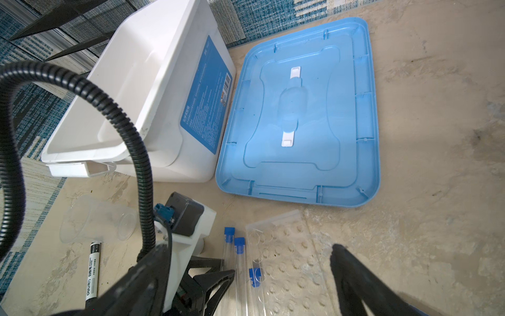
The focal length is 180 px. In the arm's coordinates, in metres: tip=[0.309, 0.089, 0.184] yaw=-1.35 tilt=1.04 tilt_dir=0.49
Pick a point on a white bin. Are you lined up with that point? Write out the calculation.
White bin: at (151, 92)
Where the gripper would land if lowered vertically: (301, 260)
Offset right in the picture ≈ -0.117 m
Offset up in the picture ≈ 0.159 m
Picture right, in the arm's axes = (cos(yaw), sin(yaw)) = (cos(-1.35), sin(-1.35)) = (0.219, -0.976)
Picture up, in the arm's axes = (-sin(yaw), cos(yaw)) = (0.976, 0.219)
Move = offset right × picture right + offset up × picture up = -0.117 × (0.219, -0.976) + 0.159 × (0.976, 0.219) = (0.130, 0.149) m
Goal = tip + move = (0.309, 0.089) + (0.130, 0.149) = (0.439, 0.238) m
Distance to move = √(0.130² + 0.149²) = 0.198 m
Lined up (within 0.02 m)? 0.198 ≥ 0.02, so no
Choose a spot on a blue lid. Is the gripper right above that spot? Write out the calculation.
Blue lid: at (300, 146)
Where the gripper would land if lowered vertically: (301, 260)
Offset right in the picture ≈ 0.022 m
Offset up in the picture ≈ 0.150 m
Picture right, in the arm's axes = (cos(yaw), sin(yaw)) = (cos(-1.35), sin(-1.35)) = (0.219, -0.976)
Picture up, in the arm's axes = (-sin(yaw), cos(yaw)) = (0.976, 0.219)
Move = offset right × picture right + offset up × picture up = 0.022 × (0.219, -0.976) + 0.150 × (0.976, 0.219) = (0.151, 0.011) m
Goal = tip + move = (0.309, 0.089) + (0.151, 0.011) = (0.460, 0.100) m
Distance to move = √(0.151² + 0.011²) = 0.151 m
Lined up (within 0.02 m)? 0.151 ≥ 0.02, so no
